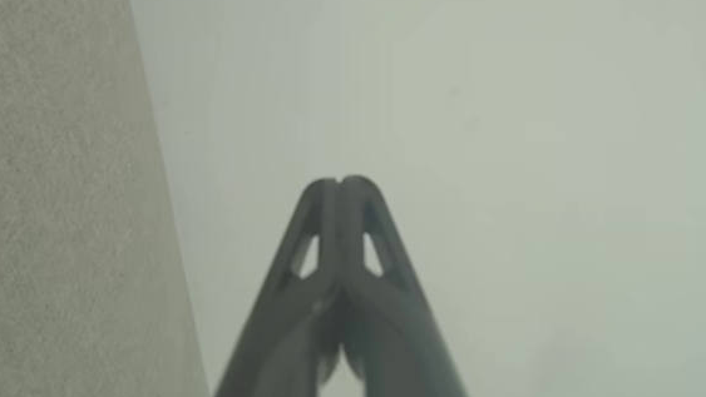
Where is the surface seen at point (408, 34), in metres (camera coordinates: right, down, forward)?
(0.039, -0.120, 0.437)

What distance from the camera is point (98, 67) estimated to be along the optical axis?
311mm

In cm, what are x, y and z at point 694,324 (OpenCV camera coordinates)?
(32.5, 12.1, 58.5)

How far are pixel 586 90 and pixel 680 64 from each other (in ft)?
0.225

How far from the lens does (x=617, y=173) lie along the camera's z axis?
48.6 cm

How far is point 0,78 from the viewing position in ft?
0.753

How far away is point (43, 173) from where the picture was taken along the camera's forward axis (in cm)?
26.1

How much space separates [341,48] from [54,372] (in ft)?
0.951

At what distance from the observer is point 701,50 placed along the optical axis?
42.9 centimetres

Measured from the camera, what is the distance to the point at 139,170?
1.221 ft

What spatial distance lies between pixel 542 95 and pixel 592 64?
42 millimetres

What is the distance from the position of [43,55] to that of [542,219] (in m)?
0.402

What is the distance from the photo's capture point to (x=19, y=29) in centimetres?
23.9

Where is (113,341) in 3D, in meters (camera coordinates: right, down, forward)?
(-0.132, 0.078, 0.343)

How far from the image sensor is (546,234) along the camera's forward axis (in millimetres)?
530

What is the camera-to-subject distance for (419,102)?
46.8cm
